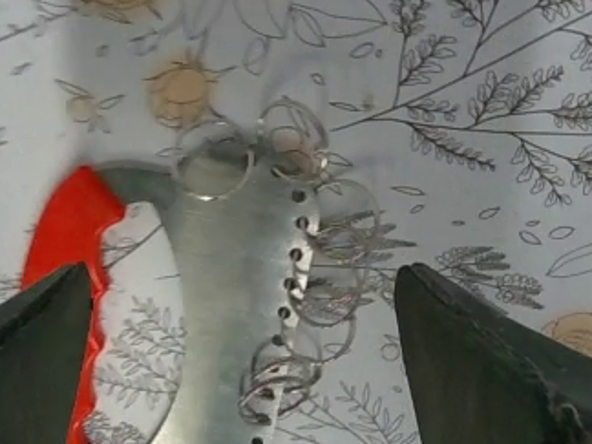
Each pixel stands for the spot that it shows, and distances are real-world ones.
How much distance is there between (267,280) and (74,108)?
0.077m

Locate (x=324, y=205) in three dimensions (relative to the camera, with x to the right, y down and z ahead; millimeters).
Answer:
(8, -5, 210)

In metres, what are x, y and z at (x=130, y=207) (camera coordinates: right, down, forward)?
(-0.050, -0.004, 0.214)

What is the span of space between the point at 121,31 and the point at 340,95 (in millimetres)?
63

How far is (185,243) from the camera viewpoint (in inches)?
8.54

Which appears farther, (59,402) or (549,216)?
(549,216)

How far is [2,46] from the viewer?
0.644ft

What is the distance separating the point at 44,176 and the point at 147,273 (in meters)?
0.043

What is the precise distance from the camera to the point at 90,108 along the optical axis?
202 millimetres

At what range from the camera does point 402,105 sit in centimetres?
19.8

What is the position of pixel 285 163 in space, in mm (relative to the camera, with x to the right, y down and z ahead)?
(-3, -17, 206)

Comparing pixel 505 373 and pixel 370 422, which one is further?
pixel 370 422

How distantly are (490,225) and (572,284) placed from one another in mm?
31

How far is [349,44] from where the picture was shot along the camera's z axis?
19.2cm

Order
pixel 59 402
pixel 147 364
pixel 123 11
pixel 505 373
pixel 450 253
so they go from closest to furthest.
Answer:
pixel 505 373 < pixel 59 402 < pixel 123 11 < pixel 450 253 < pixel 147 364

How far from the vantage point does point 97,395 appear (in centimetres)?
24.0

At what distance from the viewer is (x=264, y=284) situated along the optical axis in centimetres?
22.0

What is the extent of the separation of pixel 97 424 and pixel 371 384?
0.095 m

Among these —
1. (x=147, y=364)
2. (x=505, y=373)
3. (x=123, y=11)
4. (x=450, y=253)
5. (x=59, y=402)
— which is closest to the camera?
(x=505, y=373)

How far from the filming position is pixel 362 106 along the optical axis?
19.9 centimetres

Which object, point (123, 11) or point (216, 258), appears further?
point (216, 258)

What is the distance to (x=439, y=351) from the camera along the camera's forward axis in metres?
0.132

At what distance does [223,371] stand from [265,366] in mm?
14
